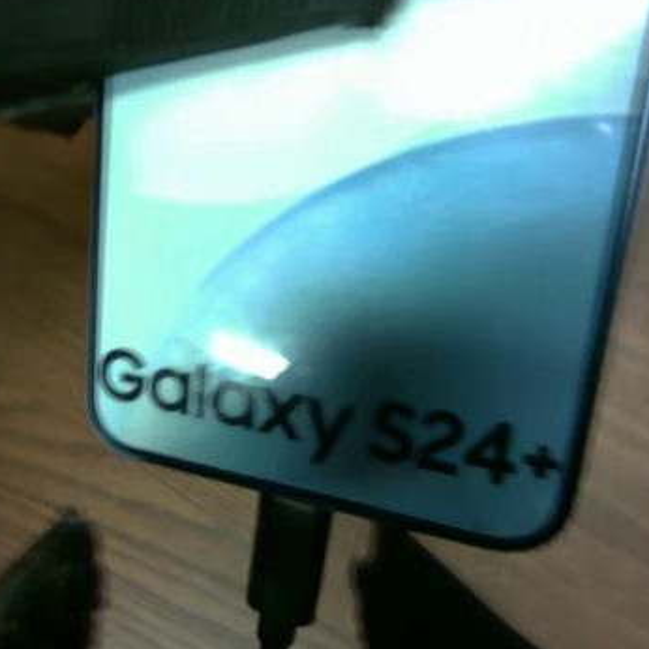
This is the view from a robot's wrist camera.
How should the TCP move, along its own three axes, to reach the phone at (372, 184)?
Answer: 0.017 meters right / 0.055 meters up / 0.008 meters forward
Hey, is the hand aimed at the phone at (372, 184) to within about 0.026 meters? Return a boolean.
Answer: false
